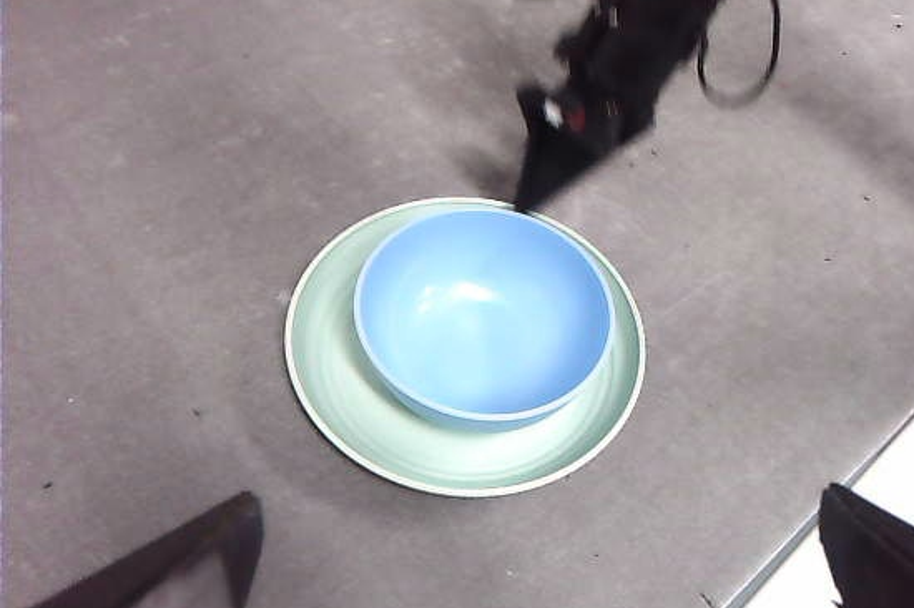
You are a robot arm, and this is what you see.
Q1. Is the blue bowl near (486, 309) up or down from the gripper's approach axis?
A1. down

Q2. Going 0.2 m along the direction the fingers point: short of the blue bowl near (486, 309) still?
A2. Yes.

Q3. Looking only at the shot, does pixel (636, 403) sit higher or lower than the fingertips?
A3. Higher.

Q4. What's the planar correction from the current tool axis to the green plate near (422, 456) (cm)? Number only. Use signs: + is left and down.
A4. [6.5, 13.3]

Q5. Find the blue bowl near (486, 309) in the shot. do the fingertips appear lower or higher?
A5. Lower.

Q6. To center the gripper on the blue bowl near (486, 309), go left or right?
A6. left

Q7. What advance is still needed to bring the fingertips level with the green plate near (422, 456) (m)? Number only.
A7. 0.246

